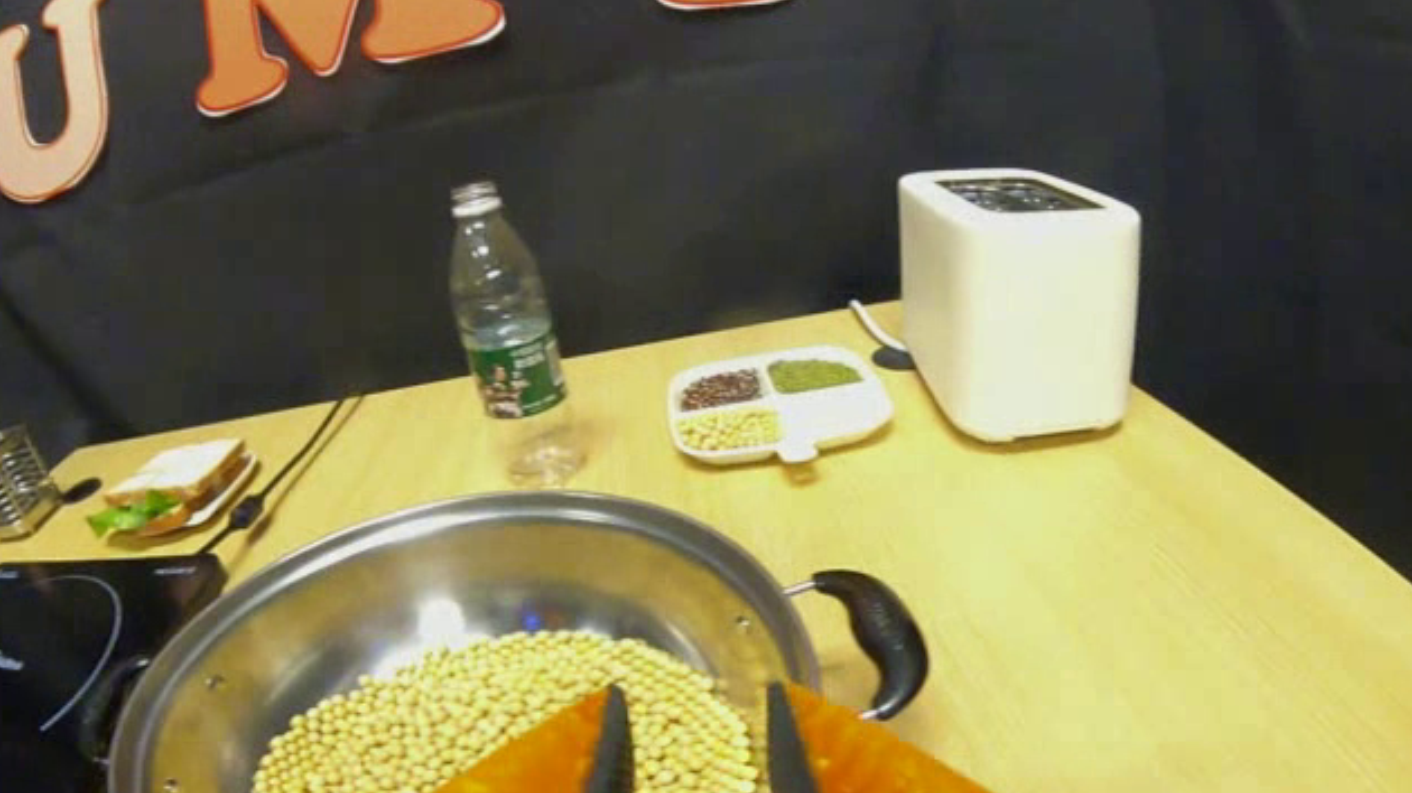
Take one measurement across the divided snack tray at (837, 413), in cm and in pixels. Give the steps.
Physical span ≈ 16.7 cm
Edge pixels: (668, 409), (890, 402)
Span in the image = sqrt((890 - 668)^2 + (409 - 402)^2) = 222 px
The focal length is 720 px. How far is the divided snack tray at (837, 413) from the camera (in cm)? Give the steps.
Distance = focal length * physical span / span in the image = 720 * 16.7 / 222 = 54.2 cm
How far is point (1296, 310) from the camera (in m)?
0.620
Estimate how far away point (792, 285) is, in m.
0.795
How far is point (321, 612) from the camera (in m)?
0.297
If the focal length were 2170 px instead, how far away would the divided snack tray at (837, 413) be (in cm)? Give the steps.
Distance = focal length * physical span / span in the image = 2170 * 16.7 / 222 = 163.2 cm
